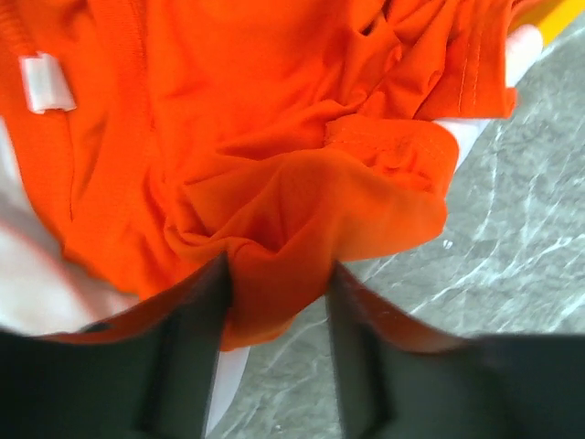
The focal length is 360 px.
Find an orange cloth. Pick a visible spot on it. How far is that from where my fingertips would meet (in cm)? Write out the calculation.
Where the fingertips would meet: pixel (276, 264), depth ≈ 14.9 cm
Orange cloth: pixel (325, 173), depth ≈ 13.7 cm
Ahead = object depth - fingertip depth = 13.7 - 14.9 = -1.2 cm
Right of the fingertips ≈ 1.9 cm
Down from the fingertips ≈ -3.6 cm
Total distance = sqrt(ahead^2 + right^2 + down^2) = sqrt((-1.2)^2 + 1.9^2 + (-3.6)^2) = 4.2 cm
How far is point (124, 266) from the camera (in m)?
0.185
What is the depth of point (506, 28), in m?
0.154
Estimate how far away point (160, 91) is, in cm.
19.1
